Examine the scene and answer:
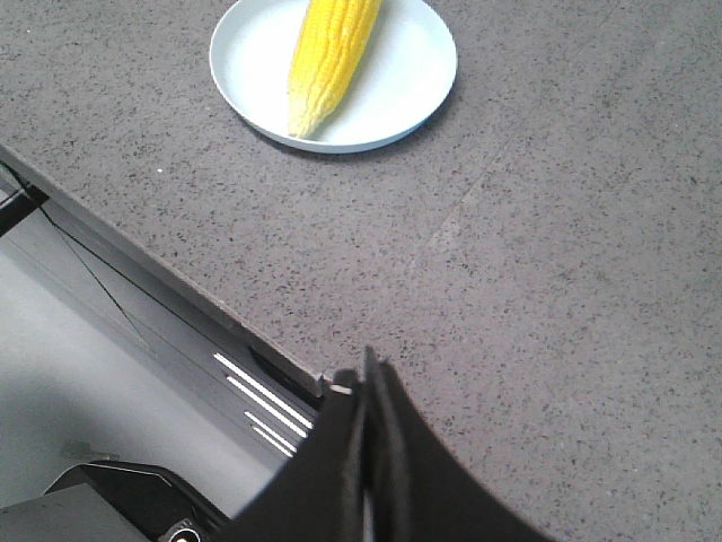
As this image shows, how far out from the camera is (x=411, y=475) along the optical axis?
0.244ft

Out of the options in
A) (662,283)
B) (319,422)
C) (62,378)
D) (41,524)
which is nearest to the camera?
(319,422)

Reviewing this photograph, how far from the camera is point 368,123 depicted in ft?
1.33

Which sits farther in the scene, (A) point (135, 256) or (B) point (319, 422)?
(A) point (135, 256)

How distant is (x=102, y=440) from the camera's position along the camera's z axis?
1090 mm

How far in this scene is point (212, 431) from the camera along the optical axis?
3.636ft

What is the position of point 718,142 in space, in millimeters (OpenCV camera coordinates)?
(271, -86, 421)

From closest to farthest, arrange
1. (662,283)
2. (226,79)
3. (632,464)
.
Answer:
(632,464)
(662,283)
(226,79)

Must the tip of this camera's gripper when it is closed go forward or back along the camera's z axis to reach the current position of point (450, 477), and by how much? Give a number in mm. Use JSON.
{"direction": "back", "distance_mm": 42}

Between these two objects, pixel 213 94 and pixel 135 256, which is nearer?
pixel 135 256

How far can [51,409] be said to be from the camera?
1111 millimetres

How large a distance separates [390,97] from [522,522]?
15.26 inches

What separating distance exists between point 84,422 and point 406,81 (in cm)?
99.9

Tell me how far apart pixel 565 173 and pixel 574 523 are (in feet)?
0.75

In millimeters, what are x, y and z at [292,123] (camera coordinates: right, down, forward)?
(-44, -91, 379)

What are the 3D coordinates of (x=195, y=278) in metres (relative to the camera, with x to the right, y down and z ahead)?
(-0.099, 0.013, 0.342)

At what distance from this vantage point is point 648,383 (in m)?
0.32

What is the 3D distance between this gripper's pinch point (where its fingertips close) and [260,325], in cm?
22.1

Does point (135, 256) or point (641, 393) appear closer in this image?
point (641, 393)

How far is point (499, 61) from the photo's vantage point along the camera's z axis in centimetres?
45.2

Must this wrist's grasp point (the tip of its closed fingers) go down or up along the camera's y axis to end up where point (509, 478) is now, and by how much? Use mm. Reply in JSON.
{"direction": "down", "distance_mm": 84}

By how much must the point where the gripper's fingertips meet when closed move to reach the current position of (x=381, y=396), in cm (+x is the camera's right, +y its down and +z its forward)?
(0.1, -0.8, -1.9)

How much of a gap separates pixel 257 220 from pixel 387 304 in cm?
10.2

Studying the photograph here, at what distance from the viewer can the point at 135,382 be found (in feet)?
3.77

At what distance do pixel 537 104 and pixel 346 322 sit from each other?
0.23 metres

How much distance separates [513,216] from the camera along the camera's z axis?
37.8 cm

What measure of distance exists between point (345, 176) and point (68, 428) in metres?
0.98
